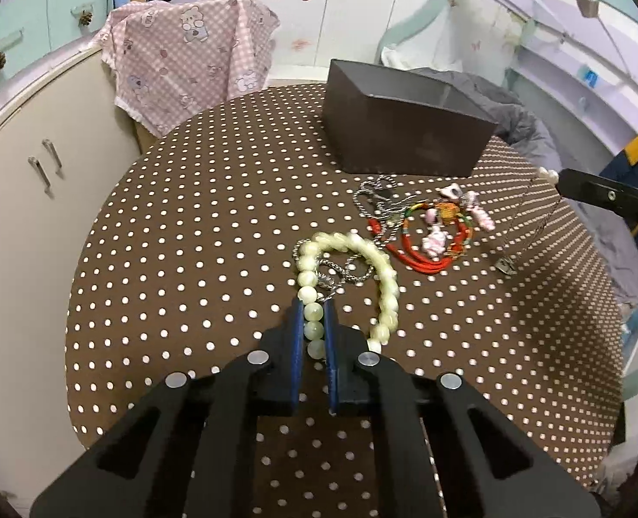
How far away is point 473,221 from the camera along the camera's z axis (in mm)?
192

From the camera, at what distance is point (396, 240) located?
16.7 cm

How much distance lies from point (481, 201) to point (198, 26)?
0.874m

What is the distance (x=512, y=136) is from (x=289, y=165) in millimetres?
1150

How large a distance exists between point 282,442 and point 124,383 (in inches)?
3.09

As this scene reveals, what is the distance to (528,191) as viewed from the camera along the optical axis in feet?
0.814

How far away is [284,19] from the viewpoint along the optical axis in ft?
3.285

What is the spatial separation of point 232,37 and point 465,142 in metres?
0.780

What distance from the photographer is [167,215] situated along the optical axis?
0.492ft

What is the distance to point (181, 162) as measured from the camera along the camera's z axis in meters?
0.181

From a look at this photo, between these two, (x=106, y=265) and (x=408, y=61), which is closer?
(x=106, y=265)

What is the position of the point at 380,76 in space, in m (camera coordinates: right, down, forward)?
(0.061, -0.176, 0.209)

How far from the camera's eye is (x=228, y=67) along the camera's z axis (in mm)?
636

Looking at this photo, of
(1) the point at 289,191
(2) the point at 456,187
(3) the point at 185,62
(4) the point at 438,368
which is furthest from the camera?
(3) the point at 185,62

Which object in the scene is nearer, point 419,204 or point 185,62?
point 419,204

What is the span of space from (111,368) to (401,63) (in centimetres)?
169.2

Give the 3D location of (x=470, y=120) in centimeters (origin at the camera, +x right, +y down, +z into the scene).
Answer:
(12.3, -10.9, 16.8)

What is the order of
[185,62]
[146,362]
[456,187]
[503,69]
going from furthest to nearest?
[503,69], [185,62], [456,187], [146,362]

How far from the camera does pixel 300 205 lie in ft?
0.561

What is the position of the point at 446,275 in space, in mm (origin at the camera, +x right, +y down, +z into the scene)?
(81, 11, 156)

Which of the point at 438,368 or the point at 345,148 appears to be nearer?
the point at 438,368

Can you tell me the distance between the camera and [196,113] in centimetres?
73.5

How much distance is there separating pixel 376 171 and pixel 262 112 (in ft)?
0.448
